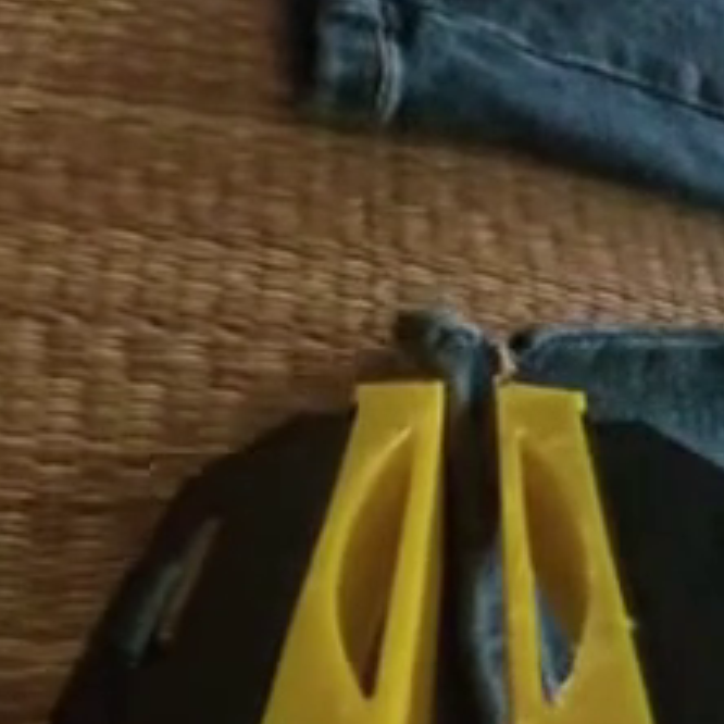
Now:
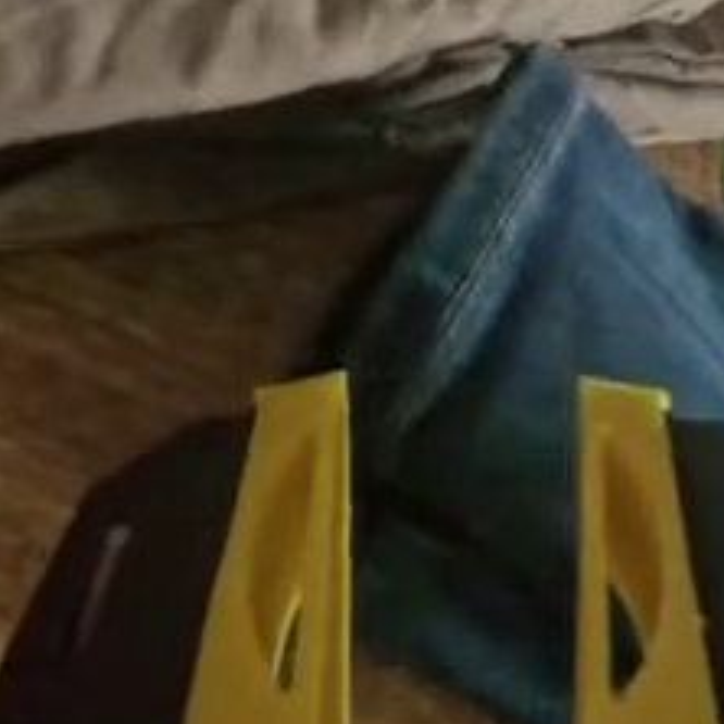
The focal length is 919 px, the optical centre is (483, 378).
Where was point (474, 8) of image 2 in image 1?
out of view
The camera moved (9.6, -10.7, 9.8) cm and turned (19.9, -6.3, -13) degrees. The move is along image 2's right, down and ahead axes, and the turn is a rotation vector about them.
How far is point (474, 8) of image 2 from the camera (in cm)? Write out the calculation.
Match in image 1: out of view, so can't triangulate
Depth ≈ 24.9 cm
